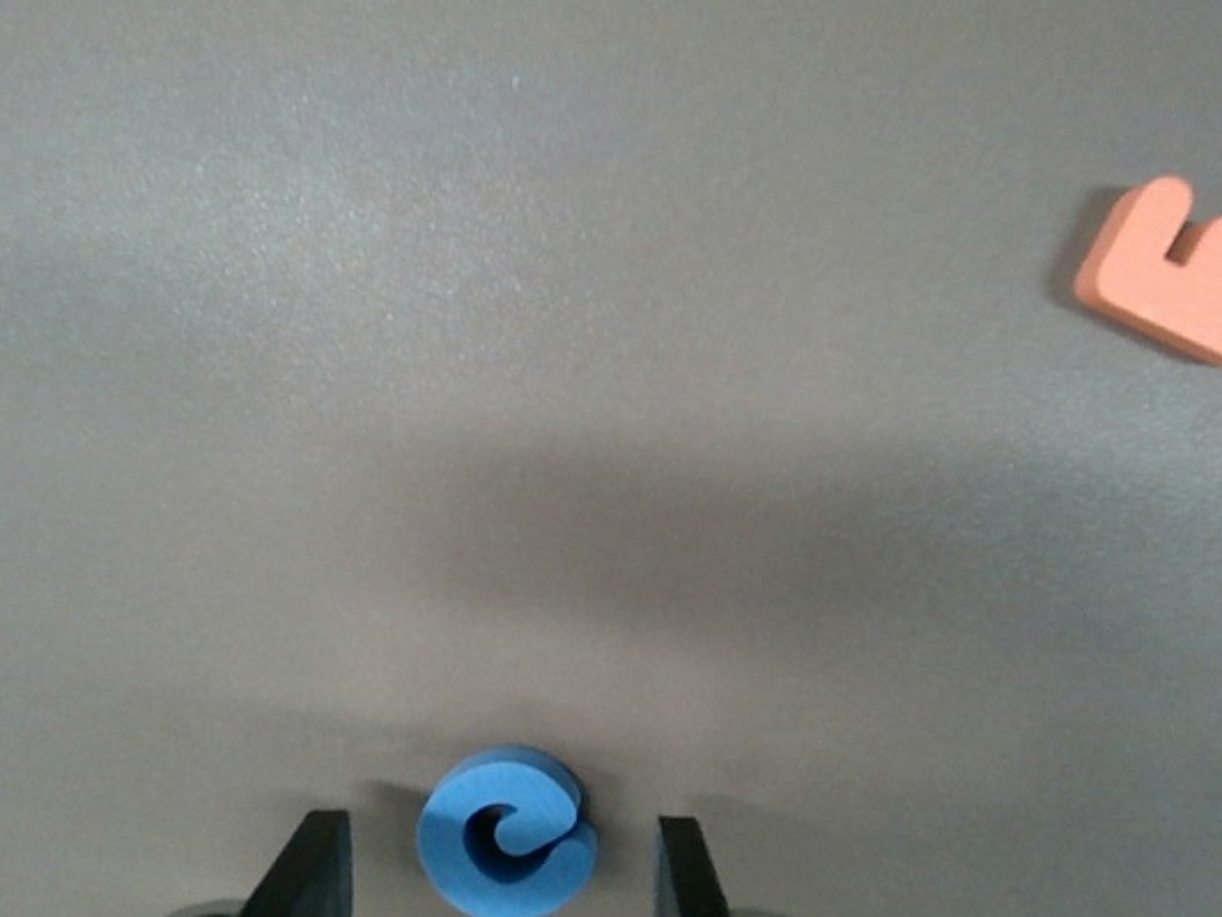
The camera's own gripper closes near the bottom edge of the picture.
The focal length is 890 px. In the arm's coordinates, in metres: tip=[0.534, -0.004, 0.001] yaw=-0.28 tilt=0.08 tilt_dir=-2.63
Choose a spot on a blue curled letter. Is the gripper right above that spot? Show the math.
Blue curled letter: pixel (501, 835)
Spot straight below the gripper: (500, 884)
Error right in the picture ≈ 0.000 m
Error up in the picture ≈ 0.009 m
Picture right, in the arm's axes = (cos(yaw), sin(yaw)) = (cos(-0.28), sin(-0.28)) = (0.961, -0.276)
Picture up, in the arm's axes = (-sin(yaw), cos(yaw)) = (0.276, 0.961)
Move = error right × picture right + error up × picture up = 0.000 × (0.961, -0.276) + 0.009 × (0.276, 0.961) = (0.002, 0.009) m
Goal = tip + move = (0.534, -0.004) + (0.002, 0.009) = (0.536, 0.005) m
Distance to move = √(0.002² + 0.009²) = 0.009 m
Lined up (within 0.02 m)? 0.009 < 0.02, so yes
